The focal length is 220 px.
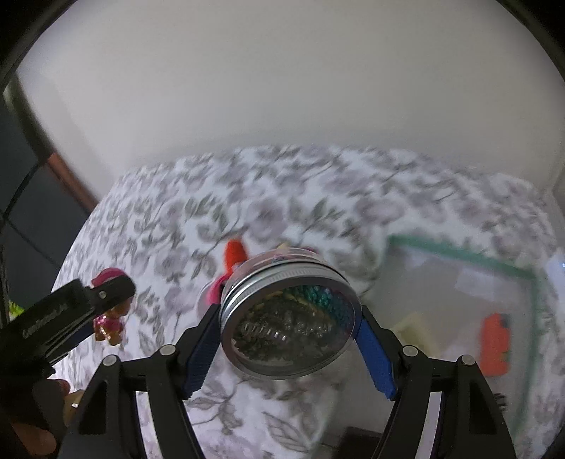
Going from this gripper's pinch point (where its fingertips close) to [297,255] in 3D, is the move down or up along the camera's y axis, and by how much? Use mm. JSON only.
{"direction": "up", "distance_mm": 33}

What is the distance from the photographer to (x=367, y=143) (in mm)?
348

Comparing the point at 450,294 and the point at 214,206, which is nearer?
the point at 450,294

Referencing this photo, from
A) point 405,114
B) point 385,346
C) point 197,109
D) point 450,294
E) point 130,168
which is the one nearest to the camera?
point 385,346

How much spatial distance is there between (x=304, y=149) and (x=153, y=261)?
0.331 metres

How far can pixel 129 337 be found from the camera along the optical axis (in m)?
0.243

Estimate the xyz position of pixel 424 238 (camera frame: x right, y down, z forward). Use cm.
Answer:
(17.0, -1.3, 22.8)

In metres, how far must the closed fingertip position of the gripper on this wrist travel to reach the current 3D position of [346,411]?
0.127

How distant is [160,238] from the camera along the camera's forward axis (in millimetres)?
337

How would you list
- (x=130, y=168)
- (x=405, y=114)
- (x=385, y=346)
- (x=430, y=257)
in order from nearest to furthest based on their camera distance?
1. (x=385, y=346)
2. (x=430, y=257)
3. (x=405, y=114)
4. (x=130, y=168)

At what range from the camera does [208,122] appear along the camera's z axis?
1.359ft

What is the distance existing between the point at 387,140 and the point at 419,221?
0.604ft

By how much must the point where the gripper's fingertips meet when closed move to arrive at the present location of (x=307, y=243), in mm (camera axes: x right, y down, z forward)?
(25, -42, 133)

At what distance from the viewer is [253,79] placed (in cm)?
30.9

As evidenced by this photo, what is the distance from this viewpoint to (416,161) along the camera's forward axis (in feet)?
0.978

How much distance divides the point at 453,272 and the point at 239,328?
23.5 centimetres

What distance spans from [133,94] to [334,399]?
0.754 metres

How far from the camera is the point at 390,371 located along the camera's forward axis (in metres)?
0.063

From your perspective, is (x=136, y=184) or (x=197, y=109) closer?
(x=197, y=109)

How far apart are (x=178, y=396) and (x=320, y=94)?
1.359 ft

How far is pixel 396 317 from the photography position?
7.46 inches

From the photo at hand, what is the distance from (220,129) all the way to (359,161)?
0.313 metres

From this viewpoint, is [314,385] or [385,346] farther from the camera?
[314,385]

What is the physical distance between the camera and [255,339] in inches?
3.68

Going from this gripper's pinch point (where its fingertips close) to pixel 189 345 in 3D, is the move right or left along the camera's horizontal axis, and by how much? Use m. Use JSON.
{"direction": "left", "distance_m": 0.040}

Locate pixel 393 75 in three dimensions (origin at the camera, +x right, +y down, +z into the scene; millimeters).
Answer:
(170, -274, 230)

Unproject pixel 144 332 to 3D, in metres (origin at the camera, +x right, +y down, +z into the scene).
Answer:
(-0.200, 0.119, 0.244)
